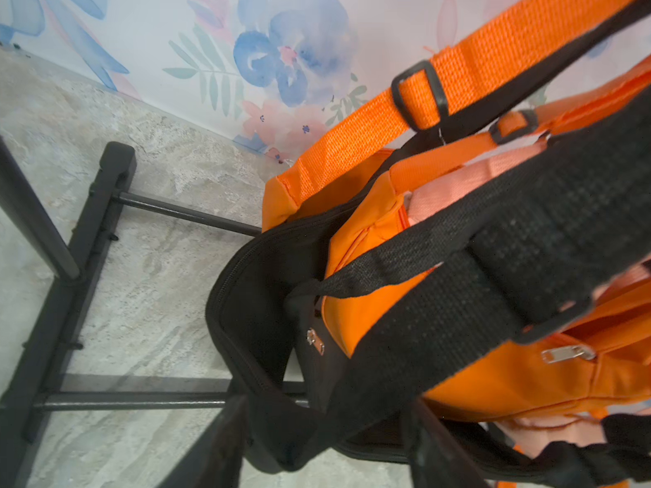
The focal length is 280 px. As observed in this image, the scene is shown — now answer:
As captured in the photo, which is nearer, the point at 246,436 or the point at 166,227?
the point at 246,436

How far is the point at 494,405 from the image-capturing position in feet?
0.85

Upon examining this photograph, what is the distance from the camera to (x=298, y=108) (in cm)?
41.0

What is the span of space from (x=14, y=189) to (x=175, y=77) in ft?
0.97

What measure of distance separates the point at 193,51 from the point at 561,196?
422mm

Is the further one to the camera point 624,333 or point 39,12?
point 39,12

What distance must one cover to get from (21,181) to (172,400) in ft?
0.65

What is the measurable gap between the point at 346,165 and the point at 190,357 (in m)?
0.24

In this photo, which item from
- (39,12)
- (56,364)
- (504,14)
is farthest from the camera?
(39,12)

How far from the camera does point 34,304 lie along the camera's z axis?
0.24 metres

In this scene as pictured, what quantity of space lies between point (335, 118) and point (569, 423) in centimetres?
42.4

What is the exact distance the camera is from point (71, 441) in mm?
219

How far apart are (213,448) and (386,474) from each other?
0.34 meters

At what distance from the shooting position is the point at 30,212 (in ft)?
0.54

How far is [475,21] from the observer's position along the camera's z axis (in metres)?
0.33

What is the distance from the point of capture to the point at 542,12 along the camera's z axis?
0.381ft

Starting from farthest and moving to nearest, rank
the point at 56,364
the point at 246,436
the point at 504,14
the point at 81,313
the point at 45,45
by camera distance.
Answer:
the point at 45,45 → the point at 81,313 → the point at 56,364 → the point at 504,14 → the point at 246,436

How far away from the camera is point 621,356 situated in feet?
0.74

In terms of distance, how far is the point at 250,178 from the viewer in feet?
1.36

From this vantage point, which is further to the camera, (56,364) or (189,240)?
(189,240)

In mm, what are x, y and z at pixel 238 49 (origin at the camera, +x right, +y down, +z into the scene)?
(-108, -226, 350)

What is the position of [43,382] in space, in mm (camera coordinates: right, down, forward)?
(-220, 102, 214)

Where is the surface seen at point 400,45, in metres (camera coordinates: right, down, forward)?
(0.092, -0.228, 0.346)
